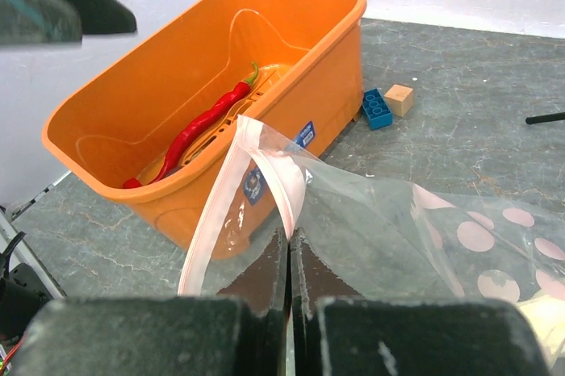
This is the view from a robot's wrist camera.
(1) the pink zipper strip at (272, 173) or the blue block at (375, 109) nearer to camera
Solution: pink zipper strip
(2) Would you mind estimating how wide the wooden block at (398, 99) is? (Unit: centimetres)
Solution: 3.9
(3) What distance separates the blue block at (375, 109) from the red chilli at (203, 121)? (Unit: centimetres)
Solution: 26.5
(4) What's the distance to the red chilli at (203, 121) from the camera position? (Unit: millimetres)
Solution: 552
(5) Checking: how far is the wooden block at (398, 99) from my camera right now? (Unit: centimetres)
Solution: 47.8
